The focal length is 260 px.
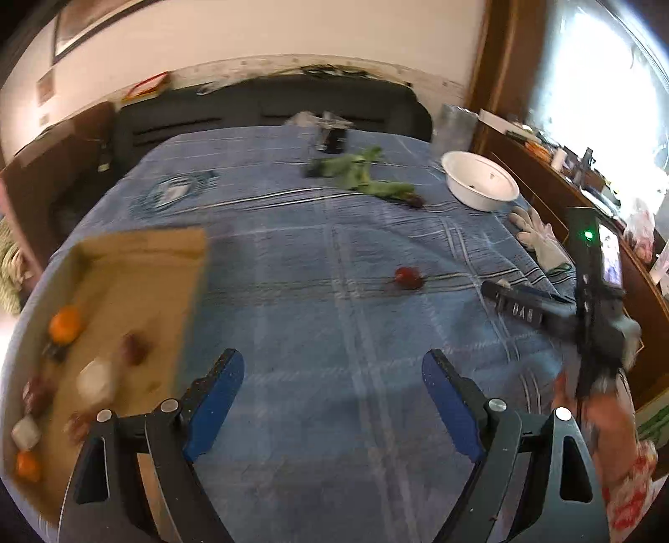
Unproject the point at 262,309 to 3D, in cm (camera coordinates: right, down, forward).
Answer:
(-6.0, 2.4, 21.3)

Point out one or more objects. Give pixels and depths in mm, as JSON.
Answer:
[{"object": "cardboard box", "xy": [138, 267], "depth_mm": 219}]

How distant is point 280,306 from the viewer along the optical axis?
217mm

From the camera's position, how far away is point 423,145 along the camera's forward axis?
1.777ft

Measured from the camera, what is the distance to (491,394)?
173 mm

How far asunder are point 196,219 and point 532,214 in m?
0.549

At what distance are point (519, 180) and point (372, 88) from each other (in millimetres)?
825

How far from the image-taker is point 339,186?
35.8 centimetres

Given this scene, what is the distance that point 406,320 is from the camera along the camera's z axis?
0.220 metres

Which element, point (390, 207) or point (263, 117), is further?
point (263, 117)

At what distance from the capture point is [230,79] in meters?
0.926

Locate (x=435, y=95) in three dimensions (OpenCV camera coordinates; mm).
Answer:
(606, -1108, 1151)

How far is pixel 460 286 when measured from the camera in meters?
0.254

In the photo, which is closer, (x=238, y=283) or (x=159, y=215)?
(x=238, y=283)

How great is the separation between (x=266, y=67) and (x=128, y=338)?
150.0 cm

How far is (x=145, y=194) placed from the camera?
1.056 feet

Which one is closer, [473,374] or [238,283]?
[473,374]

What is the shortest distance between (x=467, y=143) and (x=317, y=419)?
0.552 metres
